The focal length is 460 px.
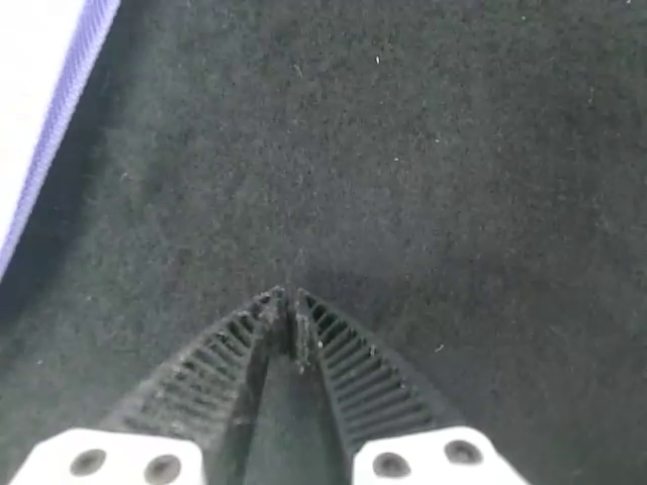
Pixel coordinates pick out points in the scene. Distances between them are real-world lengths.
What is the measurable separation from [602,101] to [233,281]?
5.66 inches

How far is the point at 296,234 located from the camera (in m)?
0.155

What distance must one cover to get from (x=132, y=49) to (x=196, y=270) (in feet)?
0.258

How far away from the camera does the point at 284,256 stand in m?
0.154

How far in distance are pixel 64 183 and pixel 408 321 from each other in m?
0.124

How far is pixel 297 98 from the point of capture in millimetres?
158

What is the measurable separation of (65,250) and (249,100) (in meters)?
0.079

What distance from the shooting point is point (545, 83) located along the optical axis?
0.531 feet

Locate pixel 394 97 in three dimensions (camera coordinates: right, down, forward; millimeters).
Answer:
(27, -49, 160)

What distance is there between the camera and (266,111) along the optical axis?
0.158m

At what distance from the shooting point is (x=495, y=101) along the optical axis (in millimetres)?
161

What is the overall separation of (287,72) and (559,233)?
0.359 feet

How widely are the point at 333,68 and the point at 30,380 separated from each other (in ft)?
0.474

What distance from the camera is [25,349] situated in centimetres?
14.9

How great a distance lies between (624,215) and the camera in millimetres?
160

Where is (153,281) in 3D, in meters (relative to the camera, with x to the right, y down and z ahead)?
(-0.054, 0.015, 0.152)

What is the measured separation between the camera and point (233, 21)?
16.0 cm

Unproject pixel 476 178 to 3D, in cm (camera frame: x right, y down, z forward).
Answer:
(5.5, -2.0, 15.9)
